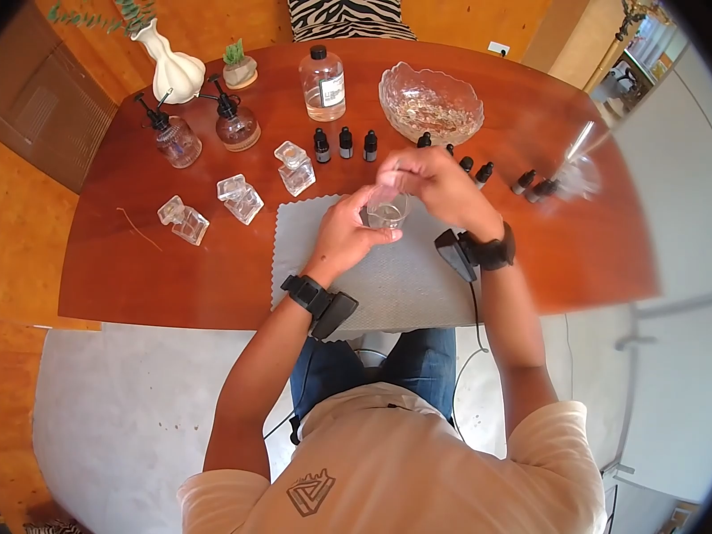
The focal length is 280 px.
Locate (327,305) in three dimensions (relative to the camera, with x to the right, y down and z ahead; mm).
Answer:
(-37, 50, 353)

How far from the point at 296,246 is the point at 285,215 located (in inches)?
2.26

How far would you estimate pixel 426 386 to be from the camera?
55.6 centimetres

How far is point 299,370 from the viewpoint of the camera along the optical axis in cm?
59.0

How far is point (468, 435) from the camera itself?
1.016 metres

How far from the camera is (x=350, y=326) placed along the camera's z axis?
39.0 cm

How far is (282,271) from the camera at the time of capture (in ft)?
1.323

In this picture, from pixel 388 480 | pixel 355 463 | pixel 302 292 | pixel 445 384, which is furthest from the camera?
pixel 445 384

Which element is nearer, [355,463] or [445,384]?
[355,463]

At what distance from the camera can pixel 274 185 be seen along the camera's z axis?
44.5cm

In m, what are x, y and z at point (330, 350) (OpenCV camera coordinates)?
(-0.057, 0.188, 0.601)

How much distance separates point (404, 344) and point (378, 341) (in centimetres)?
49.7

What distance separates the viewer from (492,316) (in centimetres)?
33.2

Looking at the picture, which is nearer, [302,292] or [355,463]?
[355,463]

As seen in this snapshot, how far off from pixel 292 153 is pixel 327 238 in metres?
0.132

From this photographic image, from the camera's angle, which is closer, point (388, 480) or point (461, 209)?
point (388, 480)

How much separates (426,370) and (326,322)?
348mm

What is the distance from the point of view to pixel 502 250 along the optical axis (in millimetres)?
262

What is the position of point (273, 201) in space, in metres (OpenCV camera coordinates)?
(-0.136, -0.110, 0.435)

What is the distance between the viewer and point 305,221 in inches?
16.55

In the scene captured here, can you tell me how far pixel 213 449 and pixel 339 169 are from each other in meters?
0.469

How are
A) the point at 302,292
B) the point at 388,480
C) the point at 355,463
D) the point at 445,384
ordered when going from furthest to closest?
the point at 445,384, the point at 302,292, the point at 355,463, the point at 388,480

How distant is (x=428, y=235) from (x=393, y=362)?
362 mm
